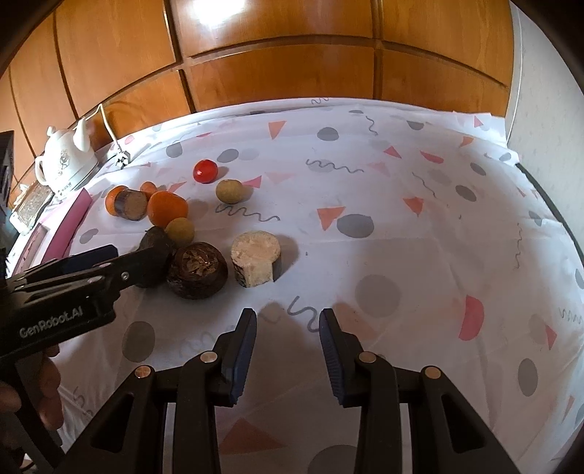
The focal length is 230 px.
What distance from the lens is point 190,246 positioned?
0.492 feet

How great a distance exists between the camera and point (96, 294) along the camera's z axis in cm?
7.9

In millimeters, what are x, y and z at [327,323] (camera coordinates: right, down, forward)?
(19, 32, 101)

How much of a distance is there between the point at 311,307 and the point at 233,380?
0.075 meters

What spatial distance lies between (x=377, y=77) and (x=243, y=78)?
0.857ft

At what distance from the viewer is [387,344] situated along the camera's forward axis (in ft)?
0.371

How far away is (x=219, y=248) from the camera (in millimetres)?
173

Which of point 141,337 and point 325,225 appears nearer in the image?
point 141,337

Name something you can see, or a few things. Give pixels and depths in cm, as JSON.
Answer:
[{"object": "white tablecloth", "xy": [420, 255], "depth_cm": 14.9}, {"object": "small yellowish ball", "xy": [180, 230], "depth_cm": 16.7}, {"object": "round dark brown fruit", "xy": [197, 268], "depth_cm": 13.8}, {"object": "red tomato", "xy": [205, 170], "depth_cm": 22.9}, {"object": "orange", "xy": [167, 208], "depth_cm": 17.3}, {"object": "pale-faced cut stump", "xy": [256, 261], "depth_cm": 13.3}]

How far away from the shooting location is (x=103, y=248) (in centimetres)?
14.4

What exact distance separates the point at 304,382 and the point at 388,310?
0.067 meters

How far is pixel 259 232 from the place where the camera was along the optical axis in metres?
0.148

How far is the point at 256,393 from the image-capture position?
0.335 ft

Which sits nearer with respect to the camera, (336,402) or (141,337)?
(336,402)

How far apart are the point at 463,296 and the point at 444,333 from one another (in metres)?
0.035

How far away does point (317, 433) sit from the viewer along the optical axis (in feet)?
0.281

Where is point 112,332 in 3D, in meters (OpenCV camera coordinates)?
(-0.134, 0.060, 0.126)

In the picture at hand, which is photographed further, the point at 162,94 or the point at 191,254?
the point at 162,94
